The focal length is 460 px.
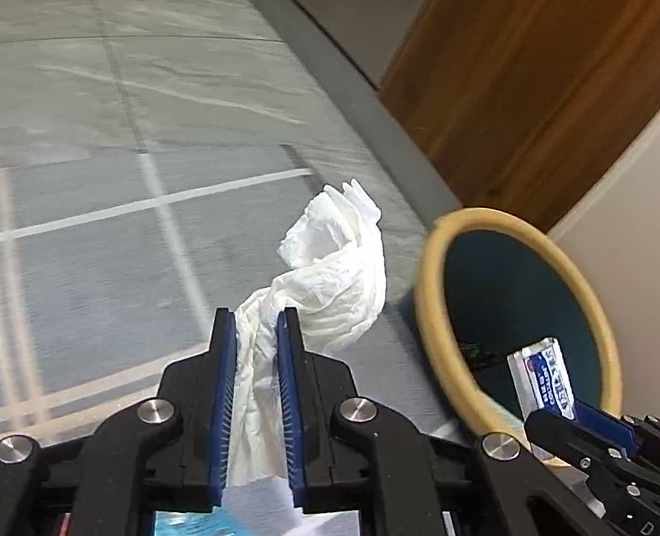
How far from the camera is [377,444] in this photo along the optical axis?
0.070 m

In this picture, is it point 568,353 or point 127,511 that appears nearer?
point 127,511

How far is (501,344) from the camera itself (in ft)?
1.734

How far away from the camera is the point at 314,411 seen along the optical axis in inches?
3.07

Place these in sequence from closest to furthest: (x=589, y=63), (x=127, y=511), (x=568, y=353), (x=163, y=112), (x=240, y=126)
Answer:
1. (x=127, y=511)
2. (x=568, y=353)
3. (x=589, y=63)
4. (x=163, y=112)
5. (x=240, y=126)

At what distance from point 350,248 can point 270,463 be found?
0.222 ft

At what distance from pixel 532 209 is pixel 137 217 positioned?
552 millimetres

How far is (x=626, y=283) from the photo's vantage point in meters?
0.439

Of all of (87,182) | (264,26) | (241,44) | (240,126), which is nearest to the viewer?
(87,182)

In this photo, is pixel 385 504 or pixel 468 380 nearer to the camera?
pixel 385 504

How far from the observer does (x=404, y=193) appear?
0.836 metres

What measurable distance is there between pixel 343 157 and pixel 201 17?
20.40 inches

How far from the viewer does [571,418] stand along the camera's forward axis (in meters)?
0.205

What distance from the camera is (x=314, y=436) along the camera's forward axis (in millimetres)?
72

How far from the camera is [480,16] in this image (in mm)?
606

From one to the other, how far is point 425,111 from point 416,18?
168 millimetres

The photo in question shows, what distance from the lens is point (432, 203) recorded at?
78.7 centimetres

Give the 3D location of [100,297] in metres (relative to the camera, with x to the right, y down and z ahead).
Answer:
(-0.142, 0.021, 0.259)

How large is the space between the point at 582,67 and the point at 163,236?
0.564 meters

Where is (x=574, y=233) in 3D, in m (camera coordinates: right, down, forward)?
(0.289, -0.032, 0.482)

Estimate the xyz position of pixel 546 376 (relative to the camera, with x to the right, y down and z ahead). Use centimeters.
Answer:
(10.9, 5.6, 20.7)

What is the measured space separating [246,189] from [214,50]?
682mm

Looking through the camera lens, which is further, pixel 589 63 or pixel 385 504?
pixel 589 63
